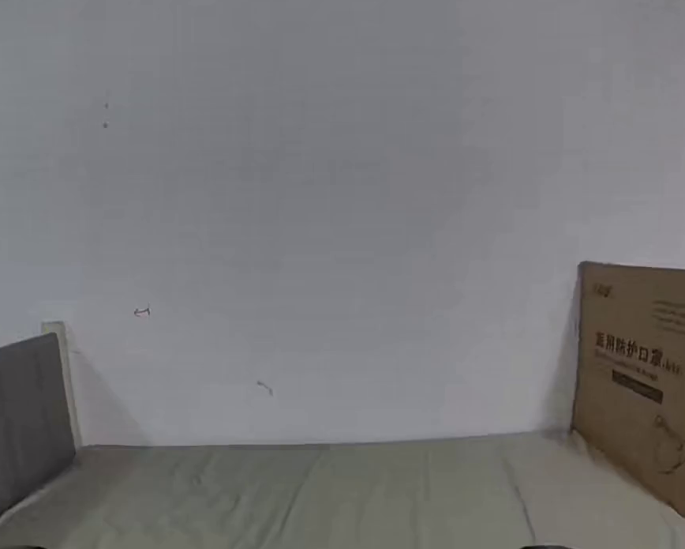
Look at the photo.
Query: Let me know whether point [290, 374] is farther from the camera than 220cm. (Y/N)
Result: N
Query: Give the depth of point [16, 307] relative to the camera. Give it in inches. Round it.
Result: around 44in
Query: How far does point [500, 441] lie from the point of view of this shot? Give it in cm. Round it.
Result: around 115cm
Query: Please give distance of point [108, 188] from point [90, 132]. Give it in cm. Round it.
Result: around 18cm
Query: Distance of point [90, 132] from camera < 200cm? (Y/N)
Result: Y
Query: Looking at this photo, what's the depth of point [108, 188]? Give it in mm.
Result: around 1126mm
